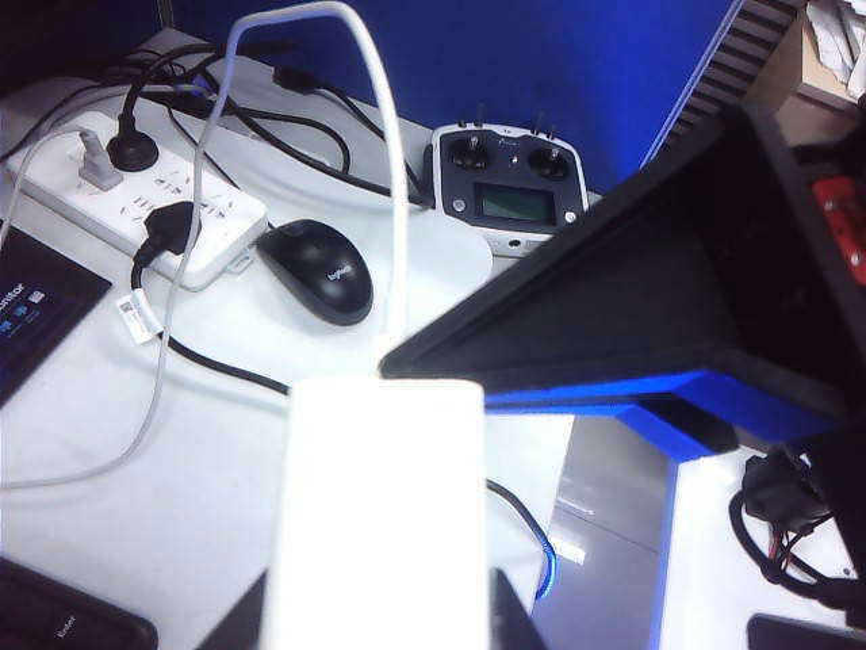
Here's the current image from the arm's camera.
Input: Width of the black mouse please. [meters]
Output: around 0.06 m
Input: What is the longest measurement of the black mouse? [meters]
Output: around 0.10 m
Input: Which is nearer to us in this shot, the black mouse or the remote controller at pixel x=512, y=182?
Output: the black mouse
